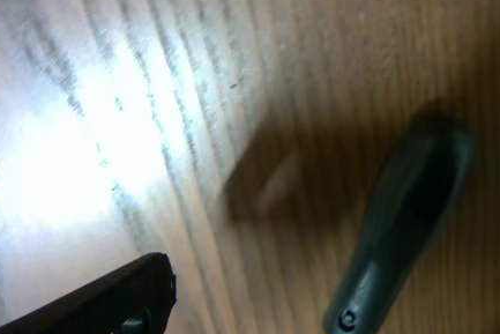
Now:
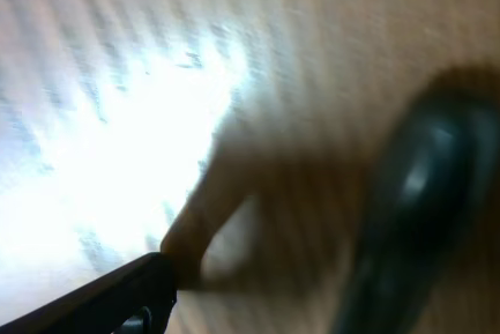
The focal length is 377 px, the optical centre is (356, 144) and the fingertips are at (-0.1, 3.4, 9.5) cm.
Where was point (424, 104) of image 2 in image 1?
[419, 126]
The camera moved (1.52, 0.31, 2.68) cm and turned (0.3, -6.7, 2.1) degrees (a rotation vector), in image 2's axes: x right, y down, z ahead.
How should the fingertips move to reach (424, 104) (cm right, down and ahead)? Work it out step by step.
Same point in image 1: (419, 126)
Lens distortion: small
Without the rotation = (419, 126) rotated by (-0.3, 6.7, -2.1) degrees = (465, 124)
Disparity in x = 465 - 424 = 41 px
Pixels from centre = 465 - 356 = 109 px
Depth = (focal length * move right - pixels from centre * move ahead) / disparity = (377 * 1.52 - 109 * 2.68) / 41 = (573.04 - 292.12) / 41 = 280.92 / 41 = 6.9 cm
Right of the camera = (x - centre x) * depth / focal length = (424 - 356) * 6.9 / 377 = 1.2 cm
Down from the camera = (y - centre y) * depth / focal length = (104 - 144) * 6.9 / 377 = -0.7 cm
From the fingertips = (right, down, depth) - fingertips = (1.2, -0.7, 6.9) - (-0.1, 3.4, 9.5) = (1.3, -4.1, -2.6) cm
Between the fingers? no
